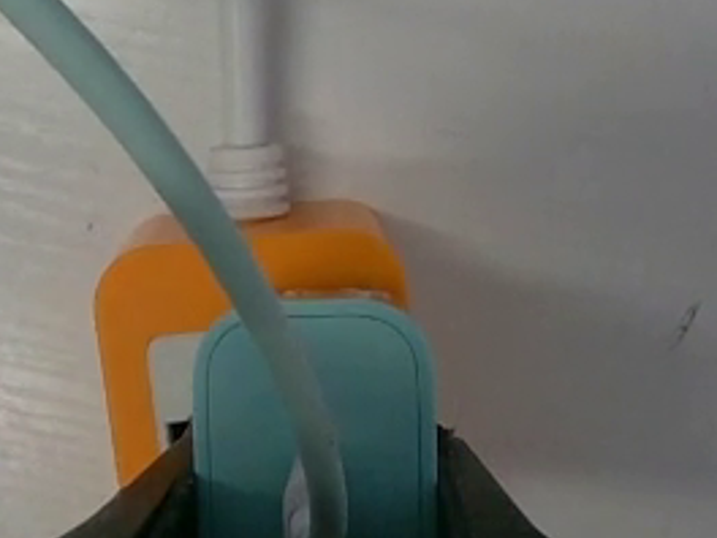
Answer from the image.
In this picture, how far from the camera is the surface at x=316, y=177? 0.192 metres
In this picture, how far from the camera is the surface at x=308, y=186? 0.192 metres
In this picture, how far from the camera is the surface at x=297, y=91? 0.188 metres
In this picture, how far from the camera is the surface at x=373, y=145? 0.191 metres
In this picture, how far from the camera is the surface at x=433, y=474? 0.124 metres
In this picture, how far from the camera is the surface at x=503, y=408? 0.202 metres
